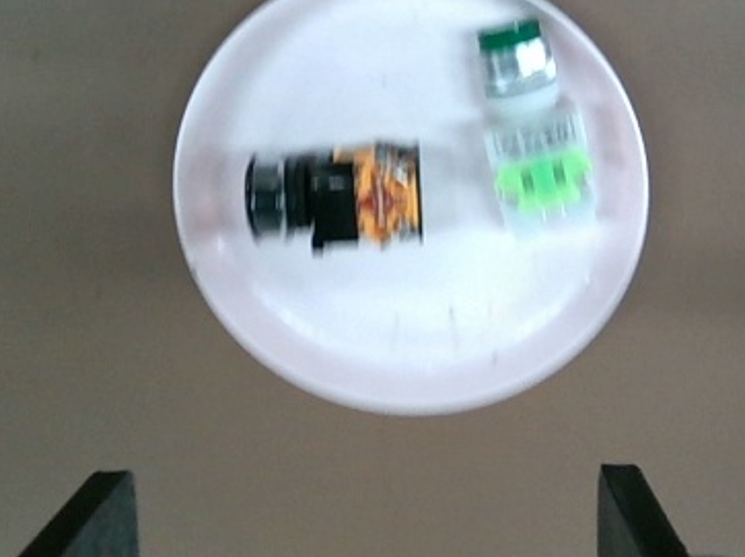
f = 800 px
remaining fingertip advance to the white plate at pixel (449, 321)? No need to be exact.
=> 18 cm
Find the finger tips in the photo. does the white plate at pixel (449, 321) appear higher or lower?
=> higher
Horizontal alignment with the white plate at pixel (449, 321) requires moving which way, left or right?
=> right
